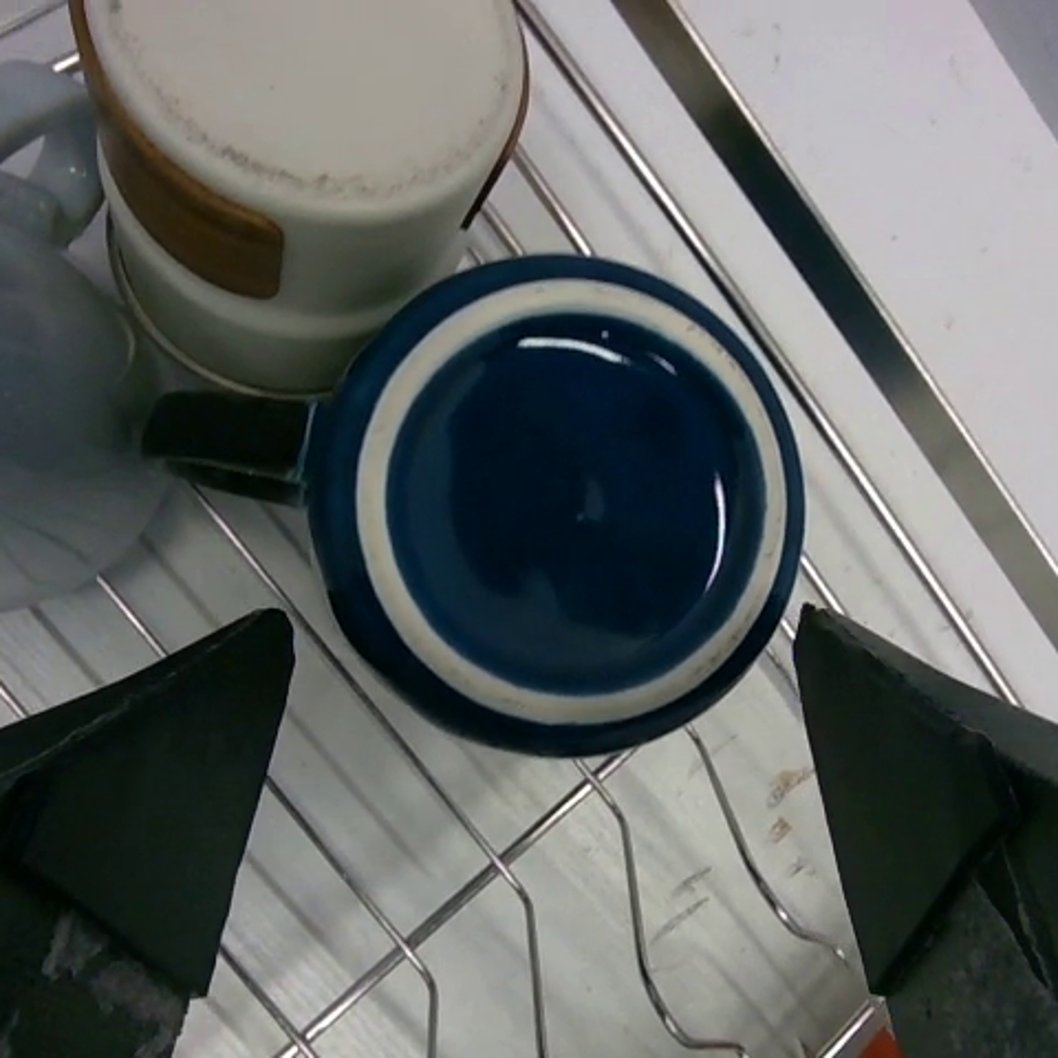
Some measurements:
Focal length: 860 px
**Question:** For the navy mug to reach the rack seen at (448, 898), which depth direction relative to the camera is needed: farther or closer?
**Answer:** farther

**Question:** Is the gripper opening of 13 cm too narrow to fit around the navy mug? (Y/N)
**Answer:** N.

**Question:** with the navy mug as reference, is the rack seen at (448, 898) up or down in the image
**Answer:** down

